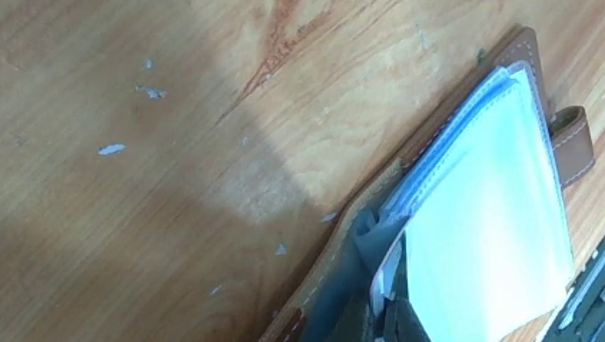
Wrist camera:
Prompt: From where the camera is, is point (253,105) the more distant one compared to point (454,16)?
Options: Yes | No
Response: No

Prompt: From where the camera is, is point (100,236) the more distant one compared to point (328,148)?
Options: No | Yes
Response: No

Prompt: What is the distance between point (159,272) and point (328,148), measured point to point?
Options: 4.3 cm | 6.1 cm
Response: 4.3 cm

